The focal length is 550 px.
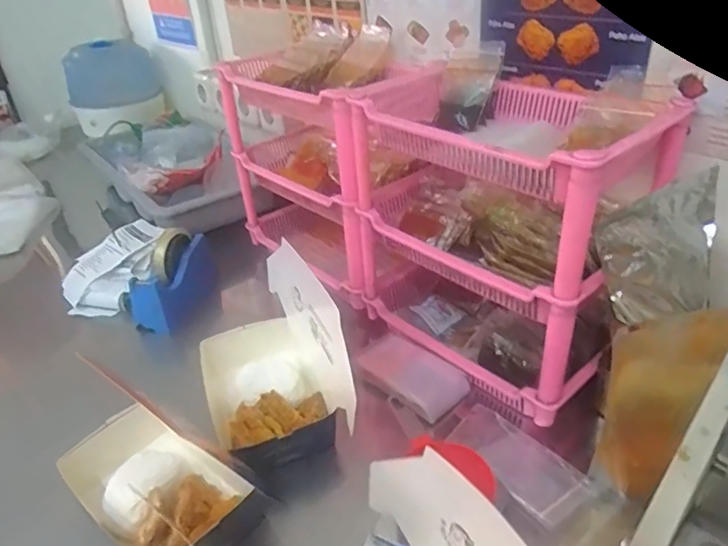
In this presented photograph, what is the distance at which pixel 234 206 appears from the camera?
107.4 cm

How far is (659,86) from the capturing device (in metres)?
0.551

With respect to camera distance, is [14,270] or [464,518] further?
[14,270]

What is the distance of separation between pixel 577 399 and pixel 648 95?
1.150 feet

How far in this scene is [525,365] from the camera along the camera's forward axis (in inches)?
24.79

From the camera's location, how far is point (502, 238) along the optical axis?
0.639m

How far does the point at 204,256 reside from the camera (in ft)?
2.919

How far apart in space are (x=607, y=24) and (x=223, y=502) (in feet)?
2.052

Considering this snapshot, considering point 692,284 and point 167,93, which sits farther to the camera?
point 167,93

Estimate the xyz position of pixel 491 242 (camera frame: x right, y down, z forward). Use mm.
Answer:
(147, -35, 630)

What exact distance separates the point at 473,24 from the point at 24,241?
3.129 feet

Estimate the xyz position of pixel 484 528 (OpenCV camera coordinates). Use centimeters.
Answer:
(8.3, 17.6, 37.6)

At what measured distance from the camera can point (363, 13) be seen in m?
0.830

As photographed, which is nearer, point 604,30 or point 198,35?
point 604,30

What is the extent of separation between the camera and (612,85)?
0.585 meters

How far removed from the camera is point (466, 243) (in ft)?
2.250

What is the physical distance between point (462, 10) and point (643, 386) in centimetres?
49.9

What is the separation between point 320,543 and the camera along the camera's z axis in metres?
0.549

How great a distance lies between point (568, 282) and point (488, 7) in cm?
38.1

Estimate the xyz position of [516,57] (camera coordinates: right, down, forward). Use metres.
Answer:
(0.187, -0.265, 0.673)

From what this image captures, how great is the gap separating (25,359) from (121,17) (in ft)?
3.586

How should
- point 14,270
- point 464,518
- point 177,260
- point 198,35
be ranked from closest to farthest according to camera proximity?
point 464,518 → point 177,260 → point 14,270 → point 198,35

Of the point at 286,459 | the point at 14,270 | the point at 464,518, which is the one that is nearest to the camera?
the point at 464,518
